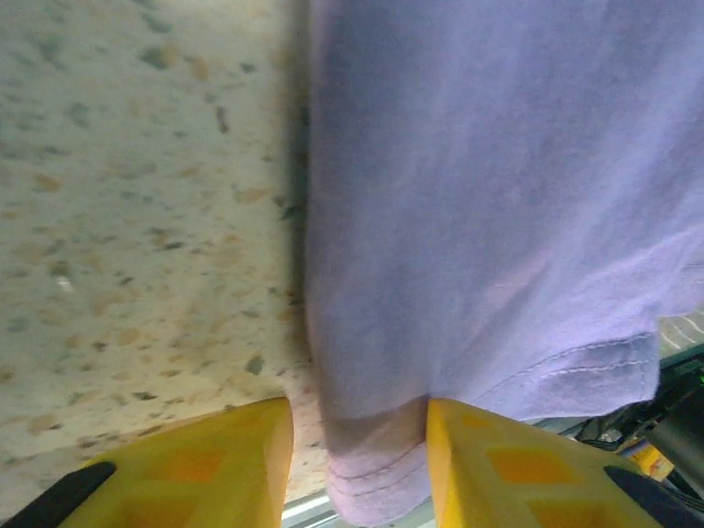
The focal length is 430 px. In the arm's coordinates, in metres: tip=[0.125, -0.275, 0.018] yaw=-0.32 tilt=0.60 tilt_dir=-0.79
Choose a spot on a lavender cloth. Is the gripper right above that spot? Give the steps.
Lavender cloth: at (507, 154)
Spot straight below the gripper: (357, 420)
Error right in the image ≈ 0.032 m
Error up in the image ≈ 0.053 m
Image right, in the arm's axes = (cos(yaw), sin(yaw)) = (cos(-0.32), sin(-0.32)) = (0.949, -0.315)
Image up, in the arm's axes = (-sin(yaw), cos(yaw)) = (0.315, 0.949)
Move = error right × image right + error up × image up = 0.032 × (0.949, -0.315) + 0.053 × (0.315, 0.949) = (0.047, 0.040) m
New position = tip + move = (0.125, -0.275) + (0.047, 0.040) = (0.172, -0.235) m
Distance to move = √(0.047² + 0.040²) = 0.062 m
Lined up (within 0.02 m)? 0.062 ≥ 0.02, so no
